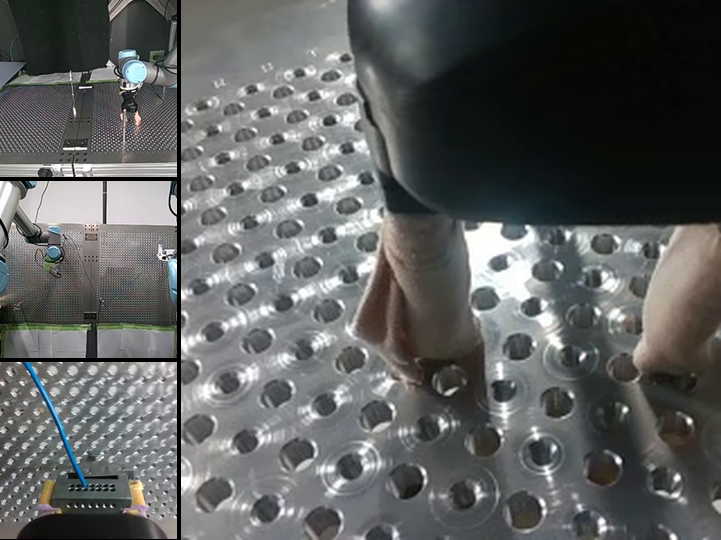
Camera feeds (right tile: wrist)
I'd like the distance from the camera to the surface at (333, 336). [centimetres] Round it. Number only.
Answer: 19
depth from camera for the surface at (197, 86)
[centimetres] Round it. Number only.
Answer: 30
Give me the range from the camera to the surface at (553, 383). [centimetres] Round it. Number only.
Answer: 17
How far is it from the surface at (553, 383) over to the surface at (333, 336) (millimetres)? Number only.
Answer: 63
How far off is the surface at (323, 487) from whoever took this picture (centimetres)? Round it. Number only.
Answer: 16
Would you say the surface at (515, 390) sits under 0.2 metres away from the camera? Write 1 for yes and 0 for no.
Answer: 1
